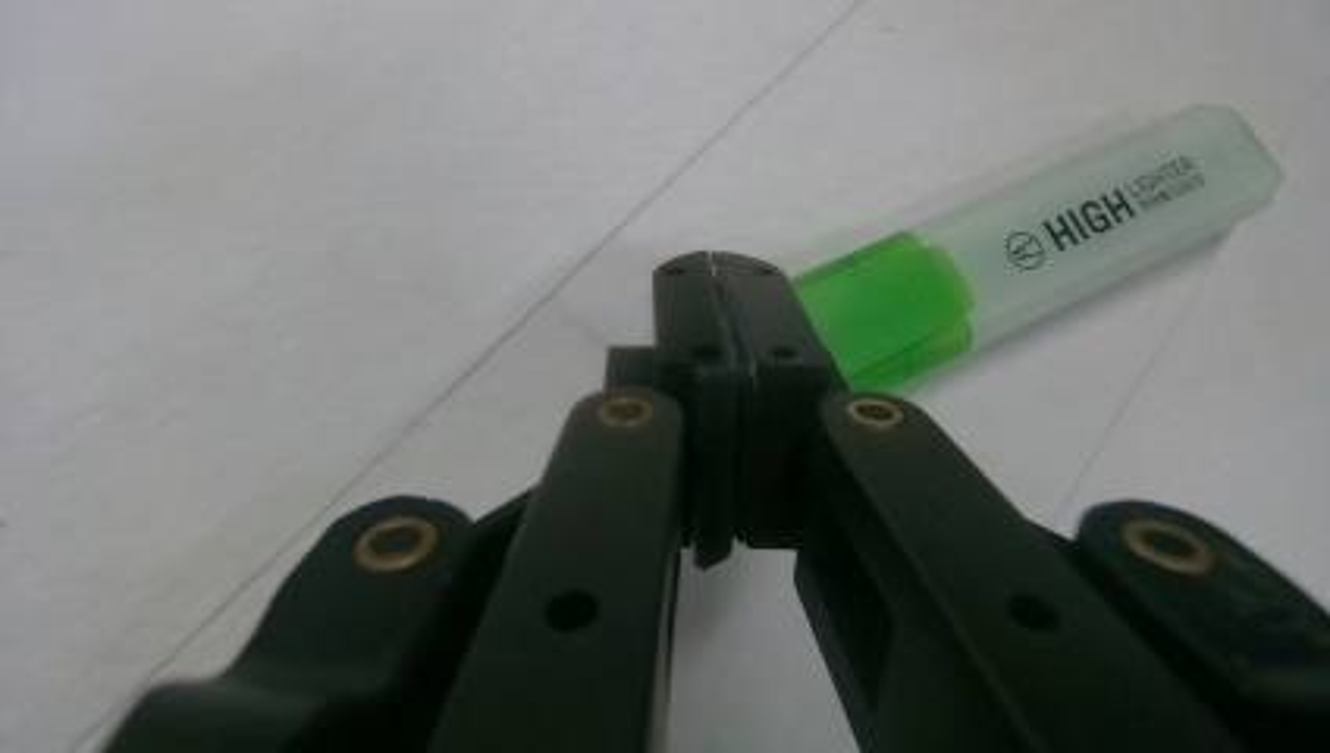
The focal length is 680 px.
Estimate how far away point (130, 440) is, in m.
0.100
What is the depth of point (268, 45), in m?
0.121
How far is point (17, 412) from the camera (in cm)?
9.9
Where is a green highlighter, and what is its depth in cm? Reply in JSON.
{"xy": [920, 296], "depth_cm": 11.4}
